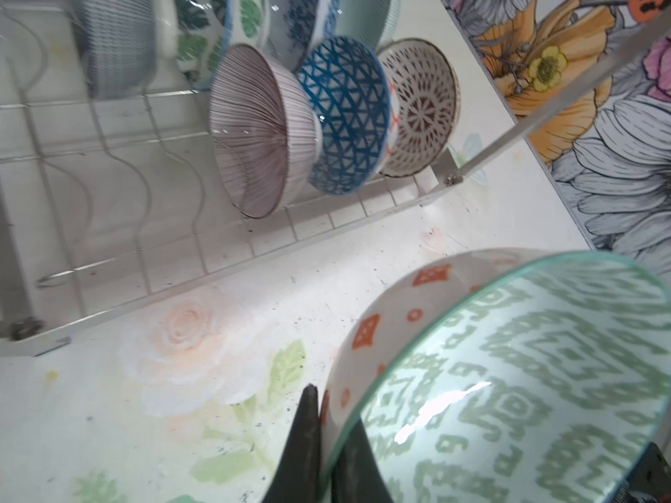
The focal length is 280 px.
Q: The surface at (326, 100) — depth? (in centimetres)
A: approx. 24.0 cm
Q: Camera-to-surface at (30, 375) range? (in centimetres)
A: approx. 19.1 cm
Q: How far is the surface at (203, 487) from where the picture was taken? (in centimetres)
A: approx. 21.2 cm
Q: Tell which is farther away: the surface at (585, 335) or the surface at (646, 128).
A: the surface at (646, 128)
